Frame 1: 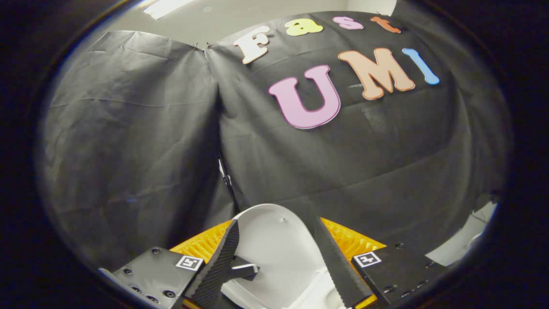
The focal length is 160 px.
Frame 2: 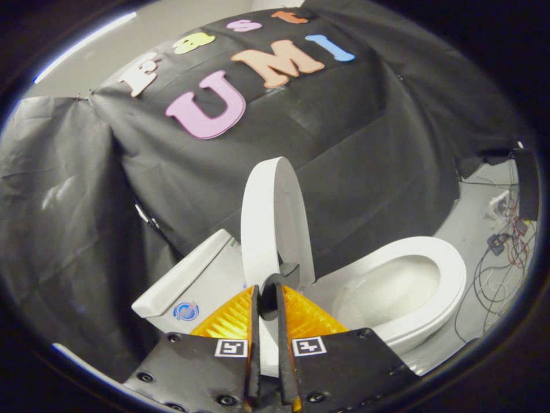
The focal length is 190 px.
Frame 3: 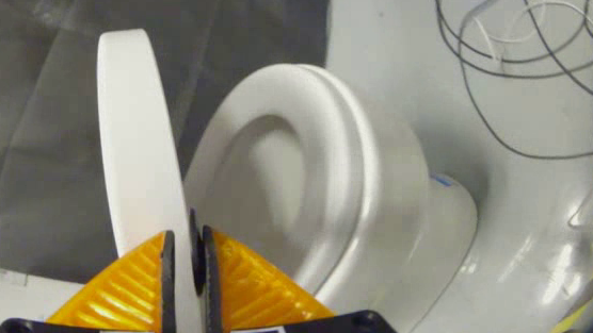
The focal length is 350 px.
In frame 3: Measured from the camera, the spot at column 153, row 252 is 4.7 in away.
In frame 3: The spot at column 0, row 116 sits 19.6 in from the camera.
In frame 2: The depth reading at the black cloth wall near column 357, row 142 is 27.3 in.
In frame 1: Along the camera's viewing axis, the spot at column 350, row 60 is 21.9 in out.
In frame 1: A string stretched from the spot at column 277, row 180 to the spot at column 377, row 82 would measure 27.4 in.
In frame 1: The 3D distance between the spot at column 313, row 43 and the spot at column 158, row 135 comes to 34.6 in.
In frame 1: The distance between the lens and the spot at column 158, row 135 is 19.2 in.
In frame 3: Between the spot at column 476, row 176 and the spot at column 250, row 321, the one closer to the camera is the spot at column 250, row 321.
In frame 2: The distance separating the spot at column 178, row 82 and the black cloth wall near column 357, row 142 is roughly 33.1 in.
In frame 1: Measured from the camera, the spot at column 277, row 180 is 27.8 in away.
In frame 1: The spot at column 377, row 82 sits 20.8 in from the camera.
